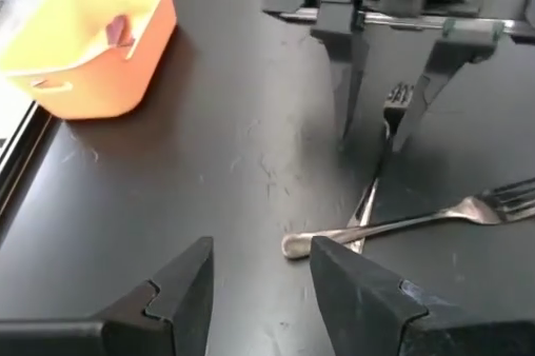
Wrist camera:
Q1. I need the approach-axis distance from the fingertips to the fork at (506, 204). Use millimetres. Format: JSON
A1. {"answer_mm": 102}

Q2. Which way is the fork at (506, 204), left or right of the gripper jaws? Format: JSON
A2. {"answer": "right"}

